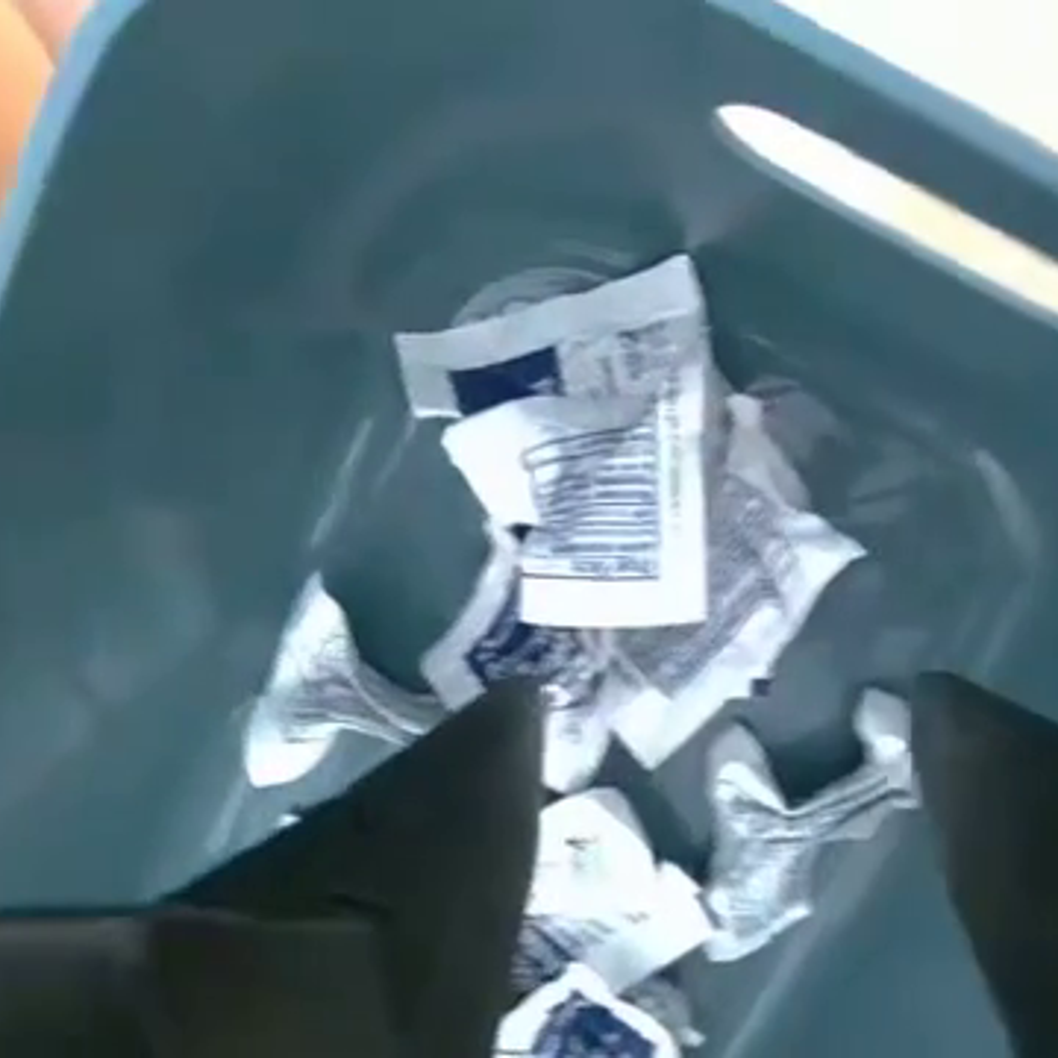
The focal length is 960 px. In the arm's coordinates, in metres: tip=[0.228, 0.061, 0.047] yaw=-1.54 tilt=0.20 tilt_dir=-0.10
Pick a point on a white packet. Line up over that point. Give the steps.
White packet: at (783, 553)
Going straight down, the gripper lands at: (698, 630)
Offset right in the picture ≈ 0.014 m
Offset up in the picture ≈ 0.011 m
Picture right, in the arm's axes = (cos(yaw), sin(yaw)) = (cos(-1.54), sin(-1.54)) = (0.031, -1.000)
Picture up, in the arm's axes = (-sin(yaw), cos(yaw)) = (1.000, 0.031)
Move = offset right × picture right + offset up × picture up = 0.014 × (0.031, -1.000) + 0.011 × (1.000, 0.031) = (0.011, -0.014) m
New position = tip + move = (0.228, 0.061) + (0.011, -0.014) = (0.239, 0.047) m
Length of the move = √(0.011² + (-0.014)²) = 0.018 m
Lined up before the move (within 0.02 m)? 0.018 < 0.02, so yes
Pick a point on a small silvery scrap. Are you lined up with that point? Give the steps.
Small silvery scrap: at (777, 836)
Going straight down, the gripper lands at: (698, 630)
Offset right in the picture ≈ 0.015 m
Offset up in the picture ≈ -0.037 m
Picture right, in the arm's axes = (cos(yaw), sin(yaw)) = (cos(-1.54), sin(-1.54)) = (0.031, -1.000)
Picture up, in the arm's axes = (-sin(yaw), cos(yaw)) = (1.000, 0.031)
Move = offset right × picture right + offset up × picture up = 0.015 × (0.031, -1.000) + (-0.037) × (1.000, 0.031) = (-0.037, -0.016) m
New position = tip + move = (0.228, 0.061) + (-0.037, -0.016) = (0.191, 0.045) m
Length of the move = √((-0.037)² + (-0.016)²) = 0.040 m
Lined up (within 0.02 m)? 0.040 ≥ 0.02, so no
